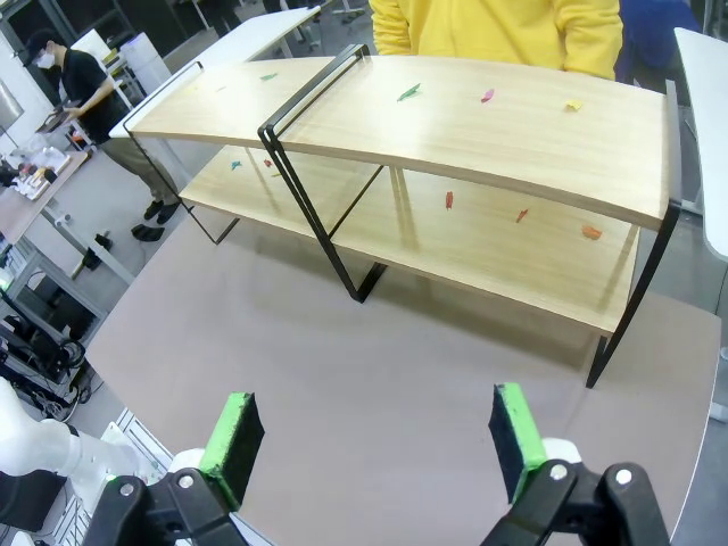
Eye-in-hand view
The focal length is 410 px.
Relative to the camera, the surface at (531, 361) sits at a depth of 557 mm.
The distance between the lens and the surface at (110, 289) is 2257 mm.
The camera sees the surface at (292, 18) at a depth of 1841 mm.
The distance of the surface at (225, 518) from the surface at (105, 164) is about 4493 mm.
Straight-line distance, the surface at (531, 361) to the surface at (452, 468): 192 mm.
